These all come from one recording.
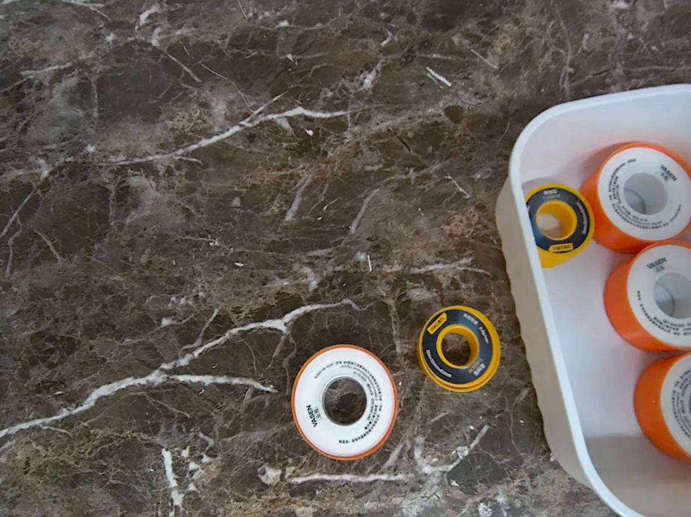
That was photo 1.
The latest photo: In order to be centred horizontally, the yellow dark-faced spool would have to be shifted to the left.
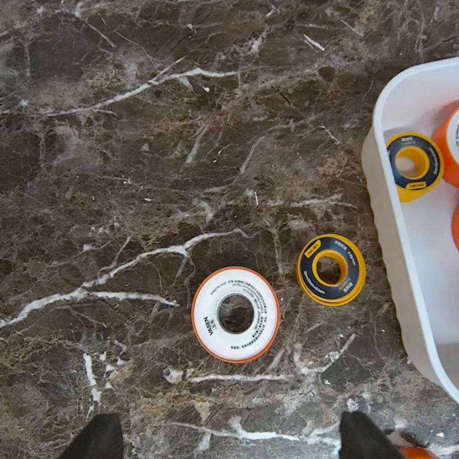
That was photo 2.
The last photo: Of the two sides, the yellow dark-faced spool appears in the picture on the right.
